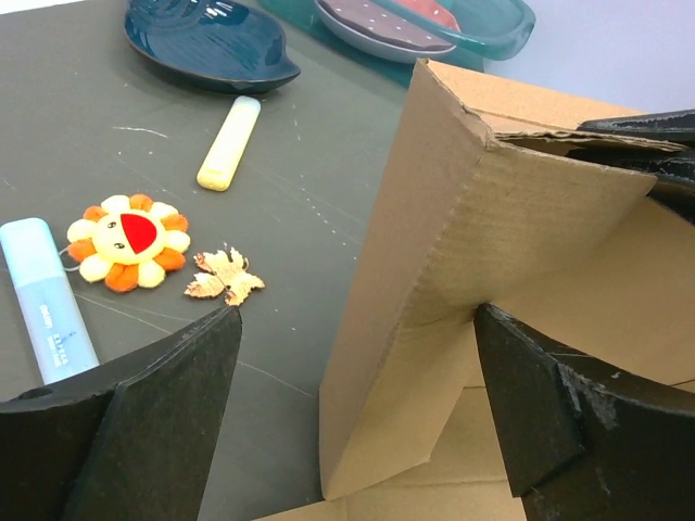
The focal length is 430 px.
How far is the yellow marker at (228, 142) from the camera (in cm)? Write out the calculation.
Physical size ≈ 2.4 cm
Opposite edges: (216, 136), (243, 150)
Size in the image = √((243 − 216)² + (150 − 136)²) = 30 px
Depth = focal length × physical size ÷ size in the image = 430 × 2.4 ÷ 30 = 34.4 cm
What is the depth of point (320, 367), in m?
0.252
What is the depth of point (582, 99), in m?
0.152
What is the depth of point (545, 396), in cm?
9.3
